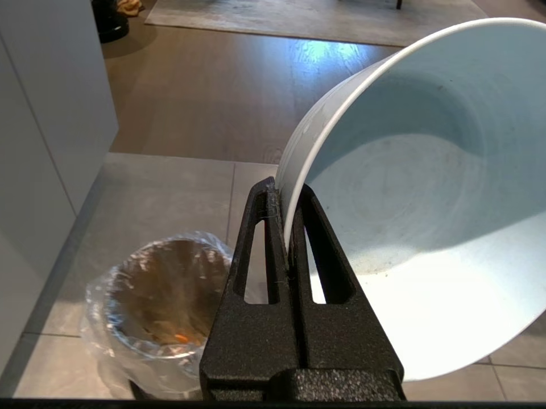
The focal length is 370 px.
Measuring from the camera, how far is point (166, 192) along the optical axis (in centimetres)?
104.7

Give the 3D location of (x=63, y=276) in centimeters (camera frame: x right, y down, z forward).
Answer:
(-48.8, 16.8, 82.1)

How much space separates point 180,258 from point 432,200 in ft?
1.496

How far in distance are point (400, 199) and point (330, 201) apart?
43 mm

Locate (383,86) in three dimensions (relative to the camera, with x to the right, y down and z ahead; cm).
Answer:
(5.1, -5.5, 17.7)

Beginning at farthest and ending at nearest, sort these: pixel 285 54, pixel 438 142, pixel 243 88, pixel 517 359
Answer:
pixel 285 54, pixel 243 88, pixel 517 359, pixel 438 142

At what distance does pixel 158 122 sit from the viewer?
127.4cm

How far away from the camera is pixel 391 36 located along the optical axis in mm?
2035

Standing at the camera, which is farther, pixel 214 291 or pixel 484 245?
pixel 214 291

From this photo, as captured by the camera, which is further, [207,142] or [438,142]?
[207,142]

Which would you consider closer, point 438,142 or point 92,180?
point 438,142

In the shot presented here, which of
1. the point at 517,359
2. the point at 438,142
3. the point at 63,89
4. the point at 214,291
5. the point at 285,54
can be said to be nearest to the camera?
the point at 438,142

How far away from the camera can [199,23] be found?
1.890m

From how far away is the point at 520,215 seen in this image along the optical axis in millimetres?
196

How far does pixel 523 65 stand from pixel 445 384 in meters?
0.805

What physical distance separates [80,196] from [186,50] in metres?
1.095

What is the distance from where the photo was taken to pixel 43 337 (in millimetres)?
731

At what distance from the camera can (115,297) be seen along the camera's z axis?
0.523m

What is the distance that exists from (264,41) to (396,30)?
798mm

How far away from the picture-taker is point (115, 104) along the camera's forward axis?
1325mm

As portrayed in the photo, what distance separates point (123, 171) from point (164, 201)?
180 mm

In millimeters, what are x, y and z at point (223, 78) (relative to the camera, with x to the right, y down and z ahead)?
(-213, -527, 1534)

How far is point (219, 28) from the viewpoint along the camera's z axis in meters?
1.873
